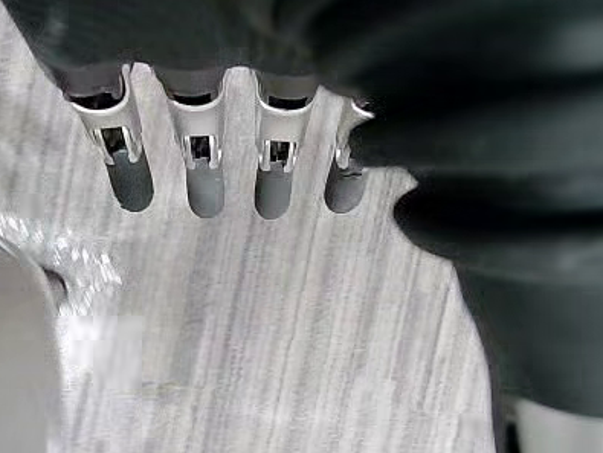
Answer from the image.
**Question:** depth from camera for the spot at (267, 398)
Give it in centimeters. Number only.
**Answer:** 56.9

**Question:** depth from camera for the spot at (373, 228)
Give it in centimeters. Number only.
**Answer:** 63.4

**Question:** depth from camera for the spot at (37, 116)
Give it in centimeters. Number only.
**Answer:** 45.9

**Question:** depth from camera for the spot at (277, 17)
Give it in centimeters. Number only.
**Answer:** 6.3

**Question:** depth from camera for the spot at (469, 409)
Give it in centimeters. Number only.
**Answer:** 72.8

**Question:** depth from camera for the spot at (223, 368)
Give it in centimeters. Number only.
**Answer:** 54.3

